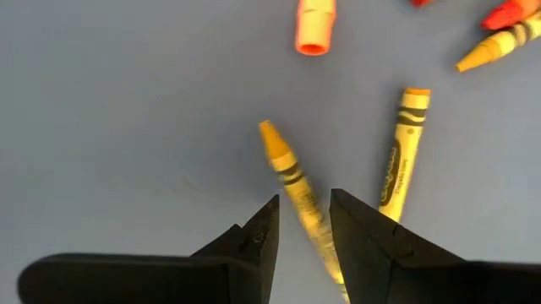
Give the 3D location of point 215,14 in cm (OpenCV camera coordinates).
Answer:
(-1.9, -4.6, 8.8)

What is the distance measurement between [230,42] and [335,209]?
0.067m

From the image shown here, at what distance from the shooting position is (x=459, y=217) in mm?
128

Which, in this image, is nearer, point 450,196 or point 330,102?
point 330,102

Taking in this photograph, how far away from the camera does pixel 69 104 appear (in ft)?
0.301

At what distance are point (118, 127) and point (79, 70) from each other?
2.2 centimetres

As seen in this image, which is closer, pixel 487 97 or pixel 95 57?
pixel 95 57

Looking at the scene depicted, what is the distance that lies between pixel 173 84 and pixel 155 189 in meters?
0.041

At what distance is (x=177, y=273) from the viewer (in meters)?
0.034

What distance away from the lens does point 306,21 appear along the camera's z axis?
84 mm

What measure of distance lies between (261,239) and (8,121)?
3.76 inches

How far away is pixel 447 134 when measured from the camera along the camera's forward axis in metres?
0.113

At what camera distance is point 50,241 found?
107 mm

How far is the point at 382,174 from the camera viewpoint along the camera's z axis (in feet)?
0.377

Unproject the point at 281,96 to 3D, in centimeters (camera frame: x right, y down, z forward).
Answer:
(0.3, -2.1, 10.0)

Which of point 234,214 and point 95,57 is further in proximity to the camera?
point 234,214

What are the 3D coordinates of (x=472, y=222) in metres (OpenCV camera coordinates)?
(0.096, 0.032, 0.130)

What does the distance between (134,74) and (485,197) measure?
0.157 meters

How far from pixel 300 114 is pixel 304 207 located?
0.125ft

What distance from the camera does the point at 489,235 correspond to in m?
0.135

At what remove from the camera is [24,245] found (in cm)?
10.7
